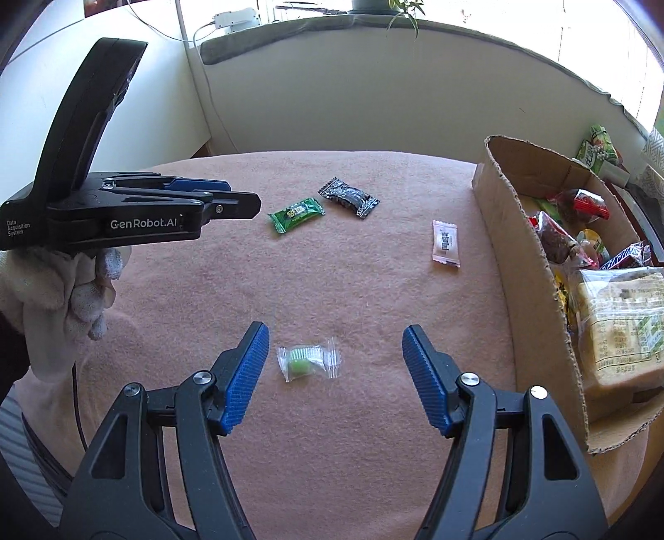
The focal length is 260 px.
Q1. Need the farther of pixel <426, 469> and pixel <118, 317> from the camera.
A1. pixel <118, 317>

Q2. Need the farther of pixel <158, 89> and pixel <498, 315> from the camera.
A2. pixel <158, 89>

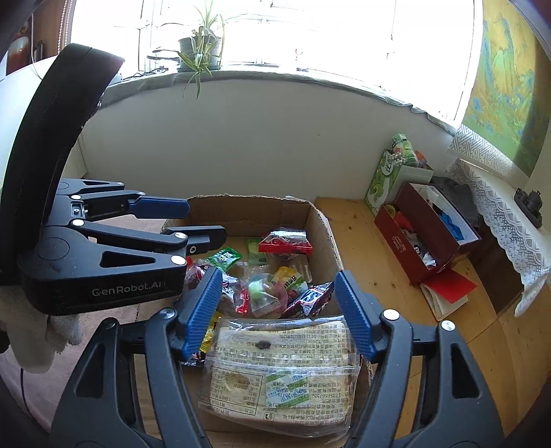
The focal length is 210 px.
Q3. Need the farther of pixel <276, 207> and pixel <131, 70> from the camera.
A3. pixel <131, 70>

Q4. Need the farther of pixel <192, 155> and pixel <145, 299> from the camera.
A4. pixel <192, 155>

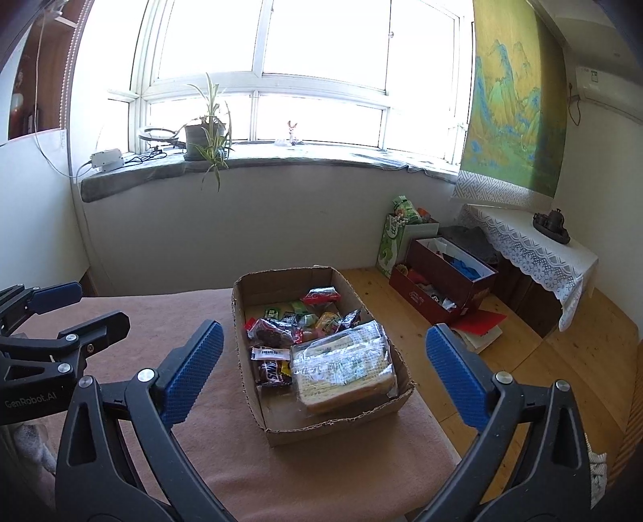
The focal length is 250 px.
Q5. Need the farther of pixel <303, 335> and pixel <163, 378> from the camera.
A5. pixel <303, 335>

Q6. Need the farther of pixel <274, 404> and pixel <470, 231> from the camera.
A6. pixel <470, 231>

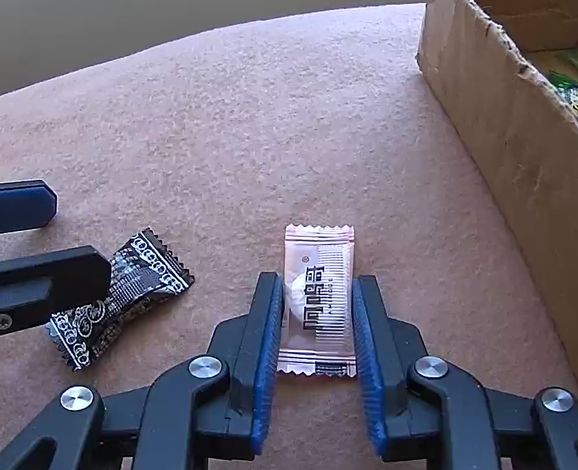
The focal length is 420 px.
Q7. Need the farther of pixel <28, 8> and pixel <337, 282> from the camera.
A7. pixel <28, 8>

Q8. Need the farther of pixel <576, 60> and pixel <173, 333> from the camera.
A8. pixel <576, 60>

